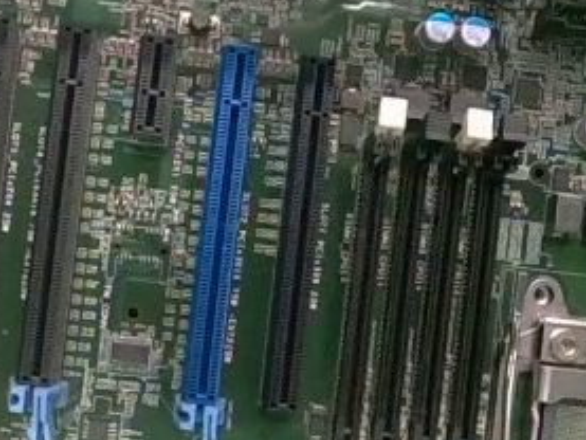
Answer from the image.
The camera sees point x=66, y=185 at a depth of 20.6 cm.
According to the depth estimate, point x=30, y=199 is 21.2 cm from the camera.
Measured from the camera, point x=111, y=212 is 21.4 cm away.
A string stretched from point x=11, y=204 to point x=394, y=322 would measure 10.3 cm.
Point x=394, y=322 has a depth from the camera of 21.7 cm.
